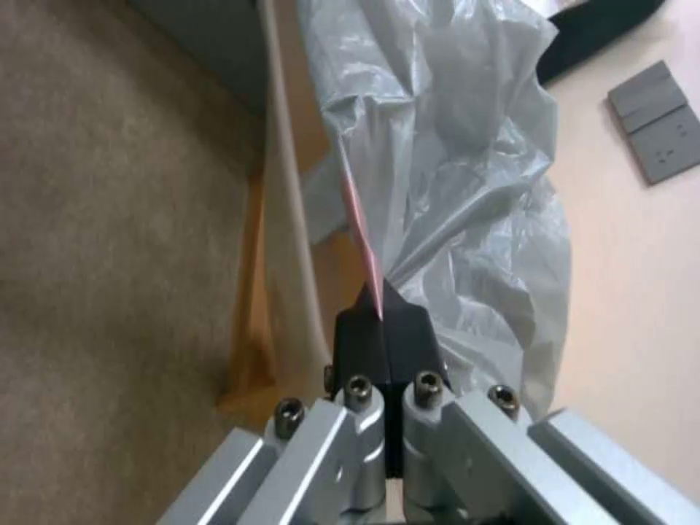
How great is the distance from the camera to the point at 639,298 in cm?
55.5

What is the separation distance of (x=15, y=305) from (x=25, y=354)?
0.049 m

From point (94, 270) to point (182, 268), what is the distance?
0.137 metres

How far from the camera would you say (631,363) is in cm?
53.8

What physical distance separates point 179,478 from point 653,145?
0.886 metres

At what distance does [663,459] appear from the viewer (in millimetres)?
486

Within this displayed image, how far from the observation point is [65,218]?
51.0 centimetres

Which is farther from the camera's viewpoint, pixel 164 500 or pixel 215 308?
pixel 215 308

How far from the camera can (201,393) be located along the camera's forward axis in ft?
1.973

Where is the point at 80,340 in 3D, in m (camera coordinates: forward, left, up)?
(0.487, 0.378, -0.079)

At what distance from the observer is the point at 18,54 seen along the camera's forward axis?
1.694 feet

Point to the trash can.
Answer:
[288, 240]

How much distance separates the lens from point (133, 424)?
0.510 m

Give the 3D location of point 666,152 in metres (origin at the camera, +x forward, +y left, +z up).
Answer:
(0.590, -0.532, 0.142)

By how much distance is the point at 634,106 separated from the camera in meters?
0.646

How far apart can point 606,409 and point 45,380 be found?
795mm

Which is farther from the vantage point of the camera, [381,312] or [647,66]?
[647,66]

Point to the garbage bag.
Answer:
(467,160)
